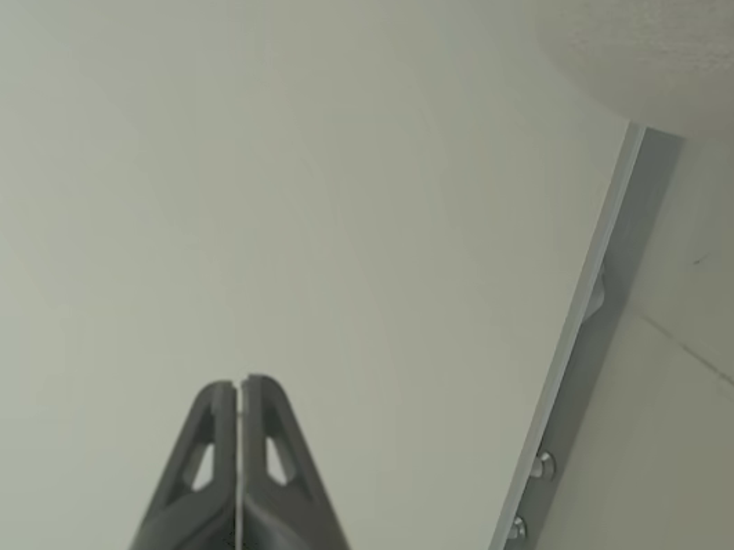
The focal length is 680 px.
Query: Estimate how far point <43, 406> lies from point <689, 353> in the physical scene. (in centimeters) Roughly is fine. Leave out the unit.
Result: 68
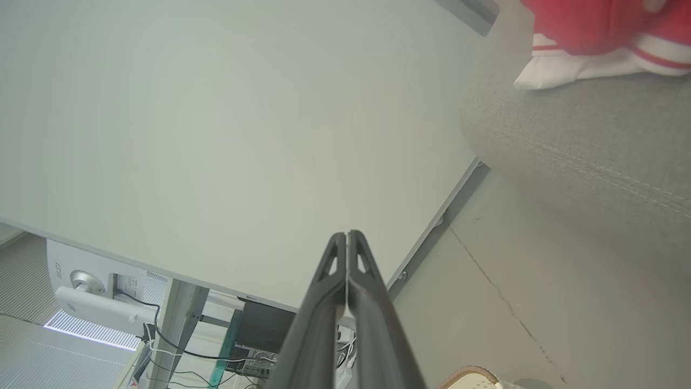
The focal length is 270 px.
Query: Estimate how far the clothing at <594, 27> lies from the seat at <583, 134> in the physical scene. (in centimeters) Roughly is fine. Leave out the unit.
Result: 8
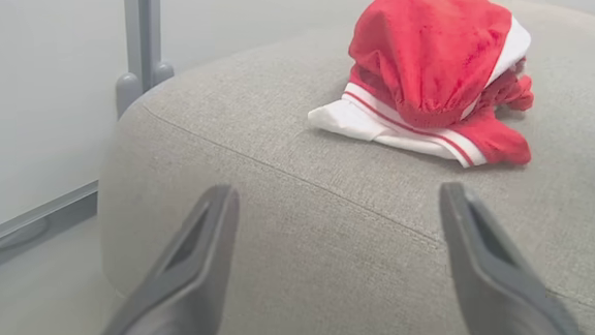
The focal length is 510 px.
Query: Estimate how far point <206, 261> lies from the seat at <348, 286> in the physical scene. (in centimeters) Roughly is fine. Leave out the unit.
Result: 31
